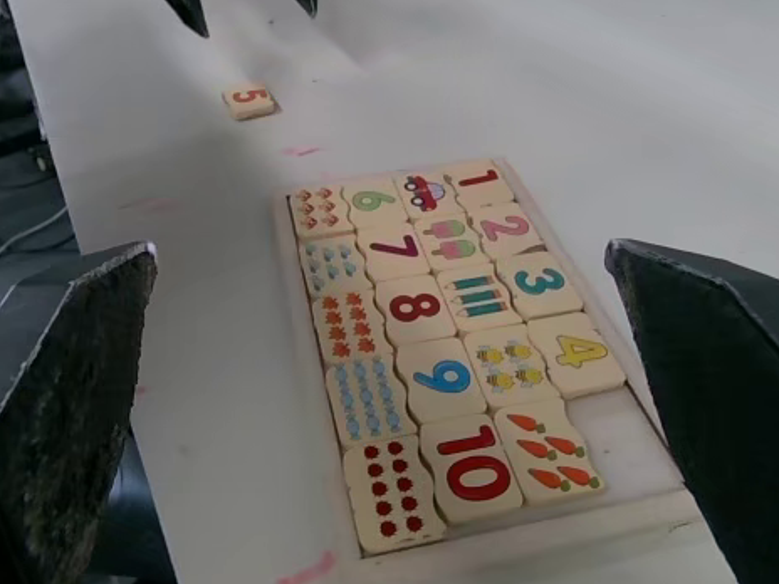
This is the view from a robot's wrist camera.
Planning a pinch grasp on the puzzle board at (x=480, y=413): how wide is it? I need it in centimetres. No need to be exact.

13 centimetres

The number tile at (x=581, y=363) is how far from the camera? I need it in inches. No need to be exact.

10 inches

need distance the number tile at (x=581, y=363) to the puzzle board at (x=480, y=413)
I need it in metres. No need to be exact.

0.05 metres

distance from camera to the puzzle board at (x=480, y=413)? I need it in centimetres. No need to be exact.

24 centimetres

